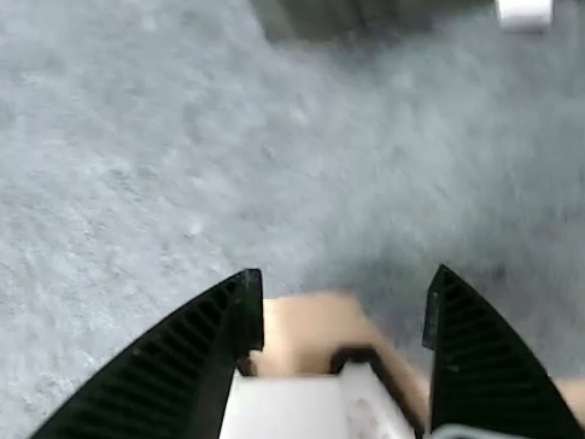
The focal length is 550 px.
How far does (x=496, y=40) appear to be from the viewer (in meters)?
0.17

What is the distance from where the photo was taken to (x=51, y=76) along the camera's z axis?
0.17 metres

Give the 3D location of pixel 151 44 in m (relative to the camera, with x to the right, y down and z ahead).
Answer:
(-0.043, -0.054, 0.166)

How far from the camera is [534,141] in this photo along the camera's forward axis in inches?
7.27

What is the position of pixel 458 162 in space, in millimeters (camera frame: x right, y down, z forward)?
(57, -20, 188)

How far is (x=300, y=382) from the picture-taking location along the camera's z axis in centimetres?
21.8

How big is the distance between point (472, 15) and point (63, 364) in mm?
207

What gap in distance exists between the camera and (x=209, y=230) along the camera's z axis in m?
0.20

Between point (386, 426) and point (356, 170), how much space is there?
0.11 meters

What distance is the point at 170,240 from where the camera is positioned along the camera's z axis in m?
0.20

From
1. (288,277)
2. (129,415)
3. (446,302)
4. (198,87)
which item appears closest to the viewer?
(129,415)

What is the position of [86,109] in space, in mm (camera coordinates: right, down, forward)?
(-67, -36, 177)

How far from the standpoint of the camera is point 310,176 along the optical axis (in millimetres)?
190

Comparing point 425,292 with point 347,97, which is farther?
point 425,292

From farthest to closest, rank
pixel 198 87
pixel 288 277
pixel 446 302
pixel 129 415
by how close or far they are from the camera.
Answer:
pixel 288 277, pixel 198 87, pixel 446 302, pixel 129 415

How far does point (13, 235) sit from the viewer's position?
20.2 cm

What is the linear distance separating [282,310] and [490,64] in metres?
0.12

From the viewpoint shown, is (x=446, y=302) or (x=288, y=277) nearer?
(x=446, y=302)

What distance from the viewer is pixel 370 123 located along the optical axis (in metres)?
0.18

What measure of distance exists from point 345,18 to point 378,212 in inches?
2.75

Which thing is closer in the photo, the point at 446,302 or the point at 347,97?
the point at 446,302

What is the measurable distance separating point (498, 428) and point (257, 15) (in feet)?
0.42

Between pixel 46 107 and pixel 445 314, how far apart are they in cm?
14.0
